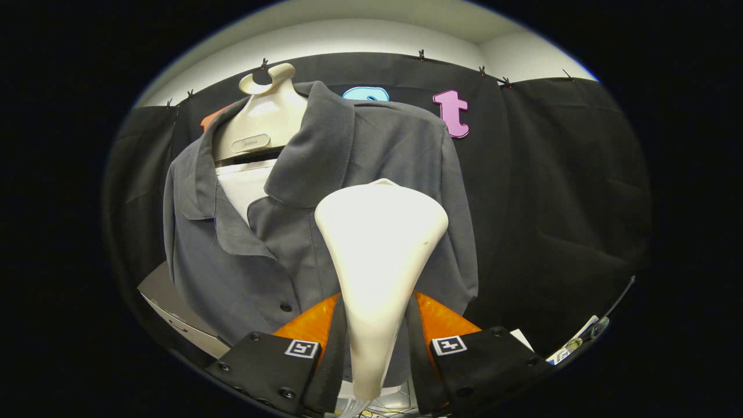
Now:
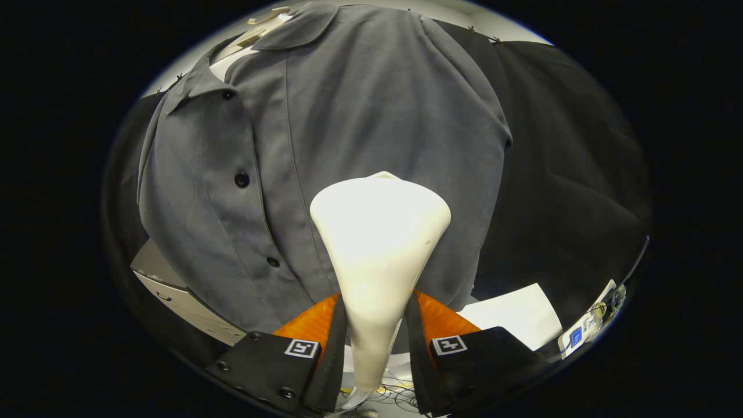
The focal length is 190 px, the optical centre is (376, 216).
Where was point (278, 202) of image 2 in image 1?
hidden
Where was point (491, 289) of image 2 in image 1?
hidden
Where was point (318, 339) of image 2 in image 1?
on the gripper
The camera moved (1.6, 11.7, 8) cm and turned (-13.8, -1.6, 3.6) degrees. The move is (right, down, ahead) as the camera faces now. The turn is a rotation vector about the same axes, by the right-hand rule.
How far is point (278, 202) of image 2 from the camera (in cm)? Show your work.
Same point in image 1: hidden, so can't triangulate
Estimated depth ≈ 14.9 cm
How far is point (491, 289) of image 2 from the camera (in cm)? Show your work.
Same point in image 1: hidden, so can't triangulate
Estimated depth ≈ 102.1 cm
